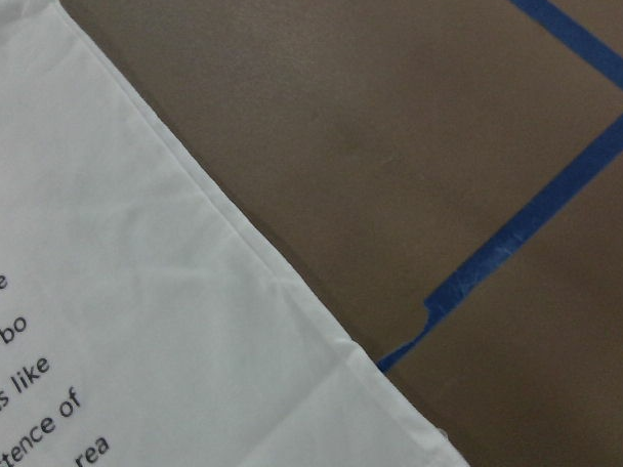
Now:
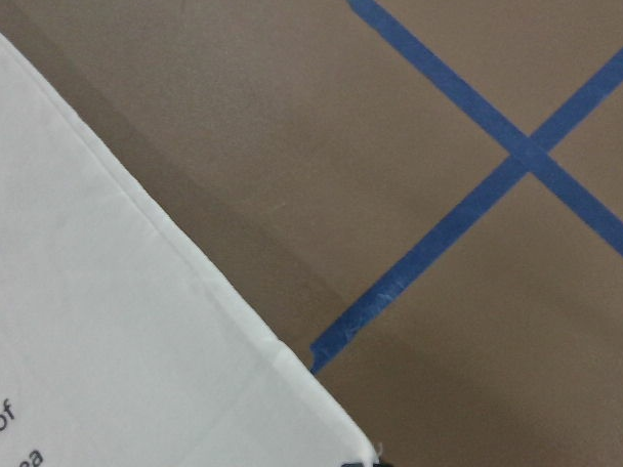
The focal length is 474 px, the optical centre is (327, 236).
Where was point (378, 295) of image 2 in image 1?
[495, 249]
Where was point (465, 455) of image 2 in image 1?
[596, 414]
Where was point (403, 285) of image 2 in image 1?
[522, 238]
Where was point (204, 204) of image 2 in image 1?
[308, 161]
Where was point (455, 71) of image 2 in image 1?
[571, 16]
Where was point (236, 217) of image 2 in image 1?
[341, 173]
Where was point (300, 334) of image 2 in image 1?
[413, 289]
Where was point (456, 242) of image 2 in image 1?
[579, 193]
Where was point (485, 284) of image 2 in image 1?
[612, 236]
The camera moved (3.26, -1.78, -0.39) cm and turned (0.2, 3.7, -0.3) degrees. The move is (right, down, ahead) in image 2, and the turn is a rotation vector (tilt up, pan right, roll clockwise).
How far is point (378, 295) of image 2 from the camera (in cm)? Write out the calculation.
Match in image 1: (495, 249)
Lens distortion: small
With the camera's turn undone = (495, 249) rotated by (-0.2, -3.7, 0.3) degrees = (461, 251)
Shift in x = 461 - 378 = 83 px
Pixels from centre = 461 - 327 = 134 px
Depth = (focal length × move right - pixels from centre × move ahead) / shift = (474 × 3.26 - 134 × (-0.39)) / 83 = (1545.24 - (-52.26)) / 83 = 1597.5 / 83 = 19.2 cm
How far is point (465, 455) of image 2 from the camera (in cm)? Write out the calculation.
Match in image 1: (596, 414)
Lens distortion: small
With the camera's turn undone = (596, 414) rotated by (-0.2, -3.7, 0.3) degrees = (556, 411)
Shift in x = 556 - 465 = 91 px
Pixels from centre = 556 - 327 = 229 px
Depth = (focal length × move right - pixels from centre × move ahead) / shift = (474 × 3.26 - 229 × (-0.39)) / 91 = (1545.24 - (-89.31)) / 91 = 1634.55 / 91 = 18.0 cm
